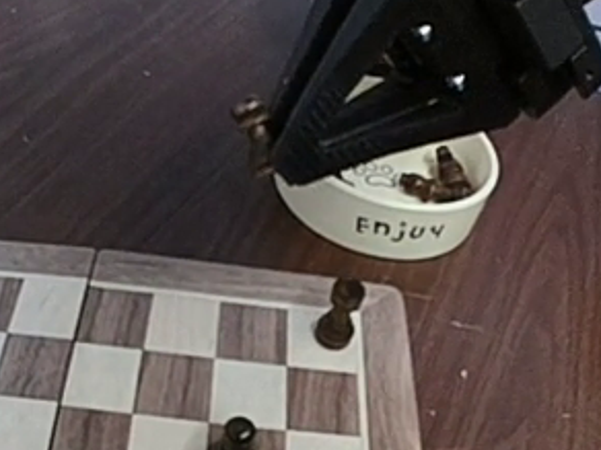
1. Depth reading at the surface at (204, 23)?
21.2 inches
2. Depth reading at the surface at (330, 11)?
8.8 inches
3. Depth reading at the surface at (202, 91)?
18.2 inches
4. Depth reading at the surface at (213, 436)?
9.8 inches
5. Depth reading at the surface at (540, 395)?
12.7 inches
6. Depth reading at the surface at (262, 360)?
11.0 inches
